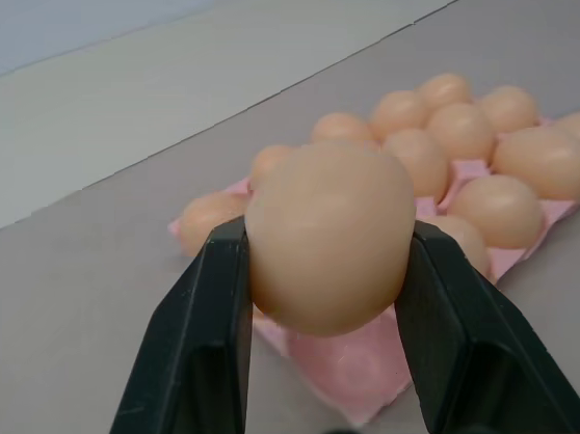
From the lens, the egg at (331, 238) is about 77mm away.
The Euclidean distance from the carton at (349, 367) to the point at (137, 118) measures 325mm.
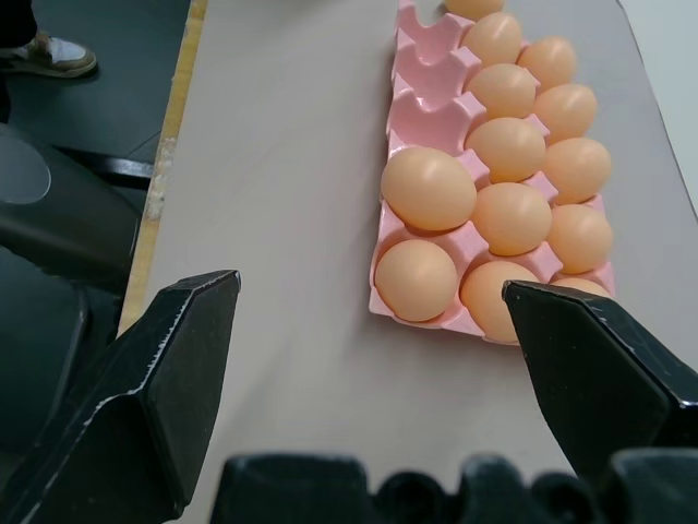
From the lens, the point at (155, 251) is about 210mm away.
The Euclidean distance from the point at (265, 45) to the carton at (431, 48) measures 118mm.
